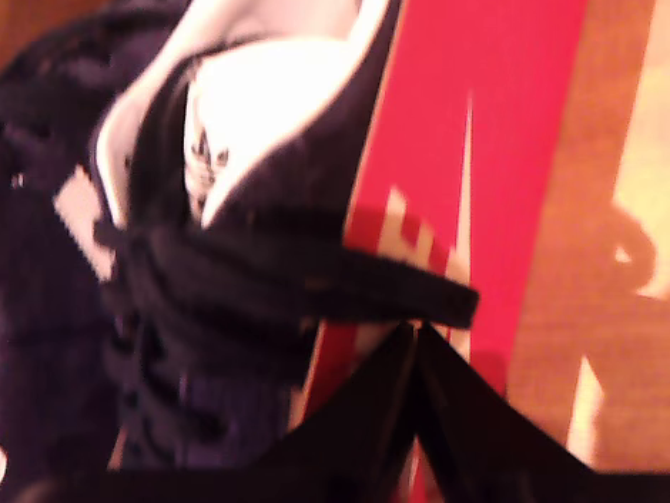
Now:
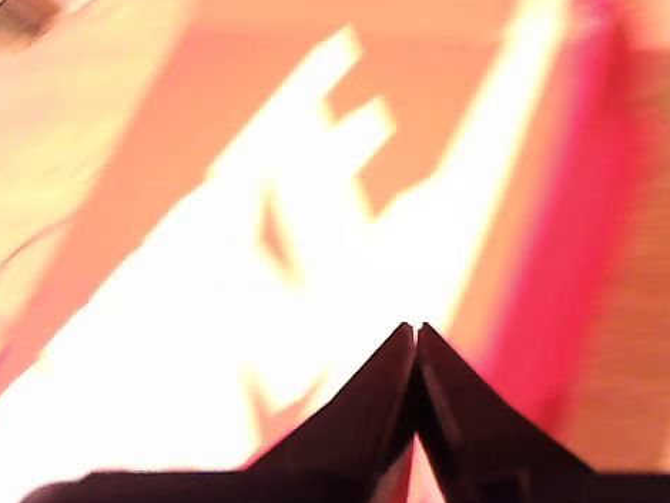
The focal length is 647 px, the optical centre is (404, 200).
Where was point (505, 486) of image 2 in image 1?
on the gripper
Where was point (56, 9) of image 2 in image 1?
out of view
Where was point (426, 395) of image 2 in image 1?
on the gripper
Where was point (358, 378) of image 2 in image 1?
on the gripper
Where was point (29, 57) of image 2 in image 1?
out of view
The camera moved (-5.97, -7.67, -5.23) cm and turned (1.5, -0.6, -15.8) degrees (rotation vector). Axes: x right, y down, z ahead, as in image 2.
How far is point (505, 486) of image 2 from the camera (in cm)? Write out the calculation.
In image 1: it moves with the camera, so can't triangulate
Depth by eye ≈ 6.1 cm
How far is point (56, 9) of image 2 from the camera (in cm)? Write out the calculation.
In image 1: out of view, so can't triangulate
Depth by eye ≈ 66.8 cm
